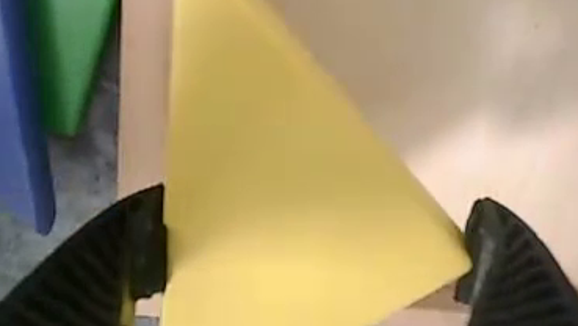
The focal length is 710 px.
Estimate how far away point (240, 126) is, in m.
0.109
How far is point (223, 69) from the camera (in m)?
0.106
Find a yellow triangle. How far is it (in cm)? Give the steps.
Location: (307, 234)
Opposite edges: (166, 179), (424, 191)
Apparent size = √((424 − 166)² + (191 − 179)²) = 258 px
Real size ≈ 4.1 cm
Distance = focal length × real size / apparent size = 710 × 4.1 / 258 = 11.3 cm
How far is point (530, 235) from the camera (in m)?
0.110
